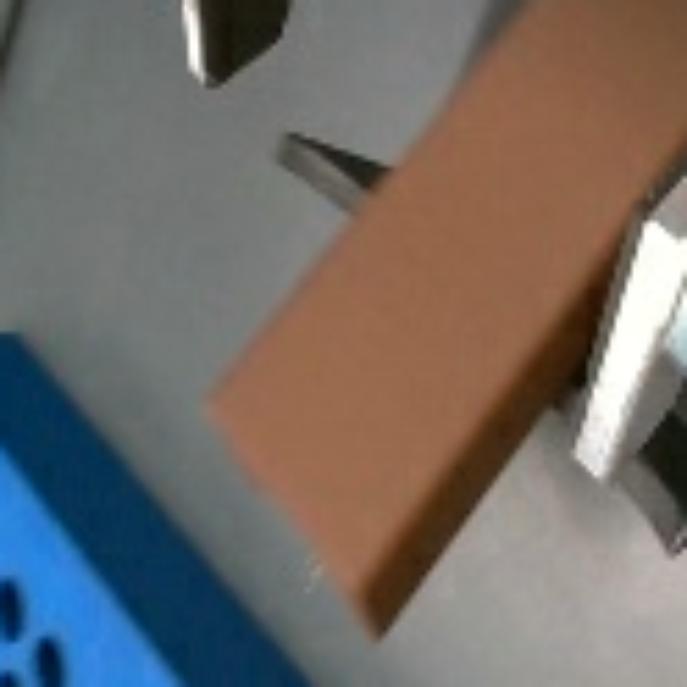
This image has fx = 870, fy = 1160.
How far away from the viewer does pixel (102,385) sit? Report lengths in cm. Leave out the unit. 36.8
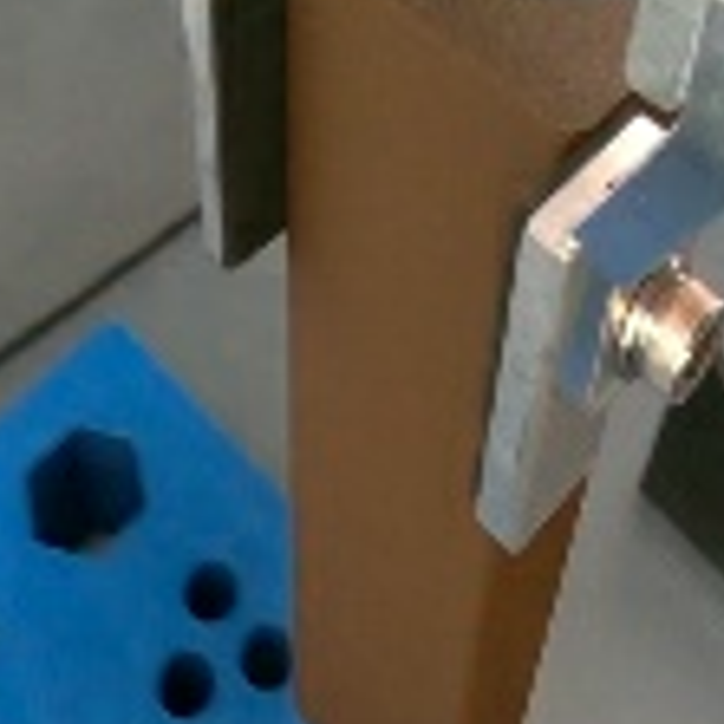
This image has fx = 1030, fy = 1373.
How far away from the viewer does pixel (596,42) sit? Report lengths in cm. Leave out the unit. 13.0
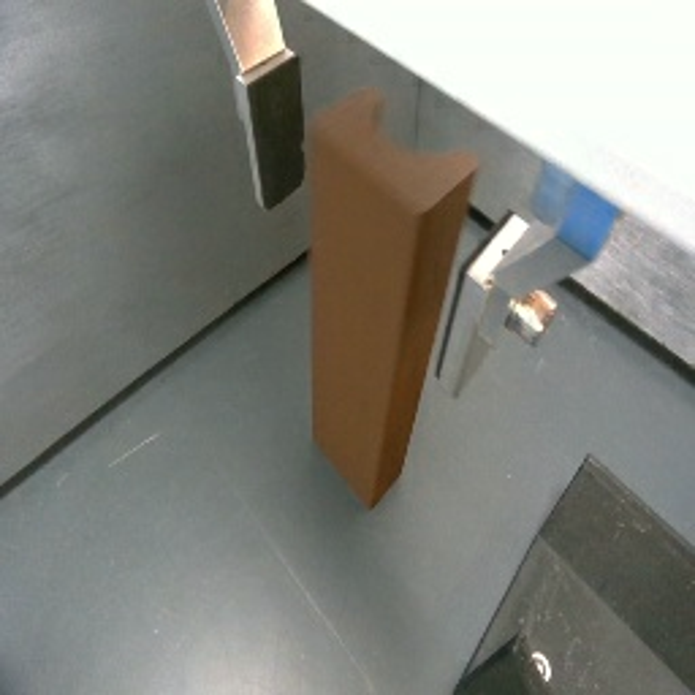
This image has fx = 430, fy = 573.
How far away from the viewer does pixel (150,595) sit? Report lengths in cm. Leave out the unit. 20.4
